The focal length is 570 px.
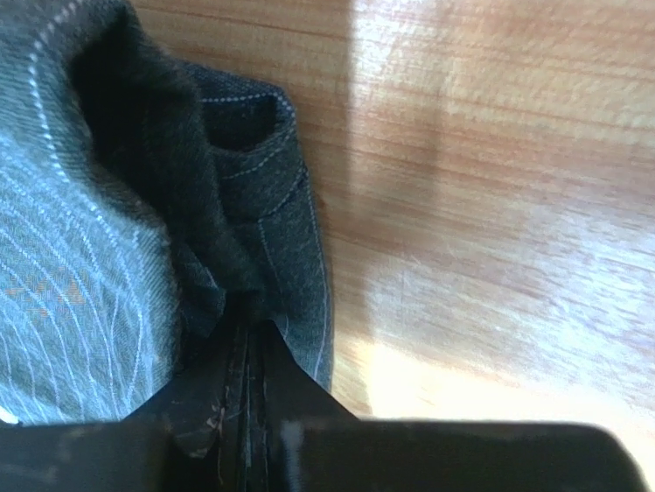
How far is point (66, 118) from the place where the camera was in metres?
0.079

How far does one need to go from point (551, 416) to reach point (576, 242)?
0.057 meters

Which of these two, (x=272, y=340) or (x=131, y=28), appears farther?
(x=272, y=340)

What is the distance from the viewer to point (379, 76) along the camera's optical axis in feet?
0.284

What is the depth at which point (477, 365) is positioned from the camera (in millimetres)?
132

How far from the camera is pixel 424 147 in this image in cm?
9.3

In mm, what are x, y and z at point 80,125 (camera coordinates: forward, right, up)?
(82, -37, 18)

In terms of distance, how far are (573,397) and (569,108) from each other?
2.77 inches

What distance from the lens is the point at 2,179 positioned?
0.107 m

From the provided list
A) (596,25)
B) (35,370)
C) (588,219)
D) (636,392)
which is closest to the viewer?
(596,25)

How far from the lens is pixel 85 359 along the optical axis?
0.162 meters

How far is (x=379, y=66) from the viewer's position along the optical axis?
85 mm

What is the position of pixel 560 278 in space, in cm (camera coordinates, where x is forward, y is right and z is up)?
(10.1, 3.9, -0.6)

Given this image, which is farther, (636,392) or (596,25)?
(636,392)

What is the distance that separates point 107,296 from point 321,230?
0.052 m

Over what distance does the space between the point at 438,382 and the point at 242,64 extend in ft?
0.302

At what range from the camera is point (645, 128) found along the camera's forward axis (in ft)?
0.247

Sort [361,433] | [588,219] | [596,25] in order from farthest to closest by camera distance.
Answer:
[588,219] → [596,25] → [361,433]

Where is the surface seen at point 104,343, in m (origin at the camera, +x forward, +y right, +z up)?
(0.147, -0.061, -0.027)

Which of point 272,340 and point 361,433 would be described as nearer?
point 361,433

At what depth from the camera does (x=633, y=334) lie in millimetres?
103

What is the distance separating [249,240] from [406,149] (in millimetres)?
38

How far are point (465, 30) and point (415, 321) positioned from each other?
0.070 meters
